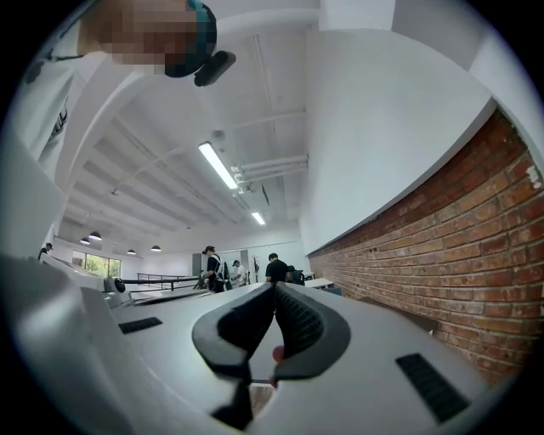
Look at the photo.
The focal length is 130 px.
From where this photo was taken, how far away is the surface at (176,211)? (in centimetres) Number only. 429.1
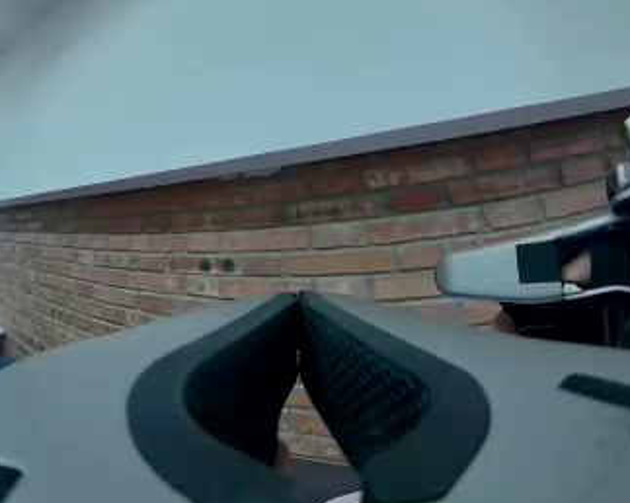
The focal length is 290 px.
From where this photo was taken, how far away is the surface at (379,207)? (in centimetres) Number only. 66.5
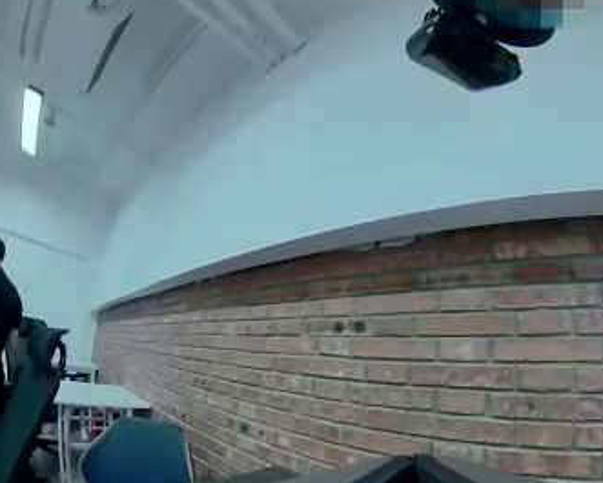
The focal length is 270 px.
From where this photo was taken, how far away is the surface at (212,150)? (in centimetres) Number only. 186.1
